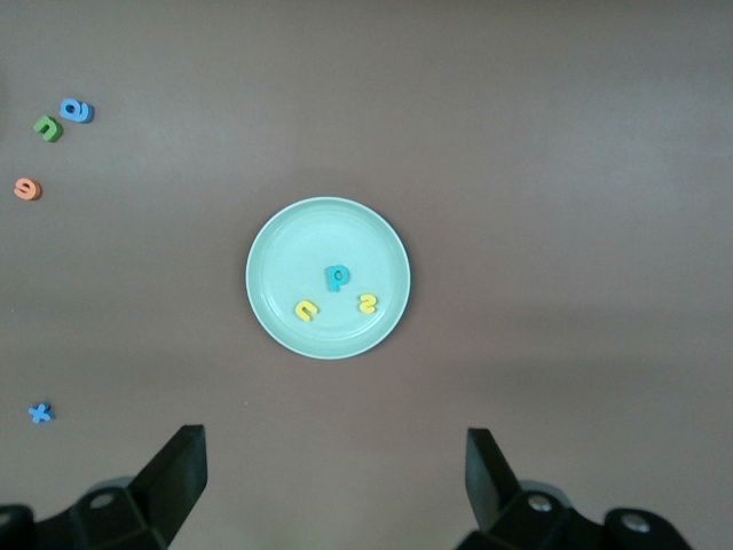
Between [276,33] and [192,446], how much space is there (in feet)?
1.678

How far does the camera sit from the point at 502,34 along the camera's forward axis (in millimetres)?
512

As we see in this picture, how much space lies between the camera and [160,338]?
1.897 ft

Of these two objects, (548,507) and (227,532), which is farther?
(227,532)

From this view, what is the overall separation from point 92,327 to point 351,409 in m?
0.358

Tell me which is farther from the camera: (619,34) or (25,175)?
(25,175)

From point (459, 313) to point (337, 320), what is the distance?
156mm

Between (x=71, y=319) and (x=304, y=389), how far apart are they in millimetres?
319

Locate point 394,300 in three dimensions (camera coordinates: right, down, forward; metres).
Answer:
(0.031, 0.030, 0.549)

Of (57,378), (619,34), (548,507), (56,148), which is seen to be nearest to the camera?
(548,507)

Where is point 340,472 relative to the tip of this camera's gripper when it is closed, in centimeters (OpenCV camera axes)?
(-2.8, 20.7, 43.9)

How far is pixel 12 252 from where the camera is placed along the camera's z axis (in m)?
0.565

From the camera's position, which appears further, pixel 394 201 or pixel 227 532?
pixel 227 532

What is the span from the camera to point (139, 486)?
114mm

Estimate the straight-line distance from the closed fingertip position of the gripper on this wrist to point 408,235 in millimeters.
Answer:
406

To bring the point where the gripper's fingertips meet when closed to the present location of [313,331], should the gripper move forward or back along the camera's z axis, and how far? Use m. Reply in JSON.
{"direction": "forward", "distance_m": 0.400}

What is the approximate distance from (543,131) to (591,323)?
0.249 m

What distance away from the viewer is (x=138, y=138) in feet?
1.768

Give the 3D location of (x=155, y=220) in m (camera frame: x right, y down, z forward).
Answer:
(-0.269, -0.071, 0.554)

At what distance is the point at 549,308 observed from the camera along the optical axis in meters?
0.561

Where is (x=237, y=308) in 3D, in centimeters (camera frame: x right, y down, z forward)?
(-16.9, 4.1, 57.0)

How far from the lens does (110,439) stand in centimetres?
60.3

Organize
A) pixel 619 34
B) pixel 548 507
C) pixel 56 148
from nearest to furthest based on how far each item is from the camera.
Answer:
pixel 548 507 → pixel 619 34 → pixel 56 148

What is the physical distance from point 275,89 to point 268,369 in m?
0.350

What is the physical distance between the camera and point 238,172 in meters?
0.543

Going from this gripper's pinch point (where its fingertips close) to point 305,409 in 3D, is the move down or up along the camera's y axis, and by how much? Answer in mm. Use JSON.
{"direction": "down", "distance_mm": 117}

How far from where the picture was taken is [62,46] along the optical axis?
0.525m
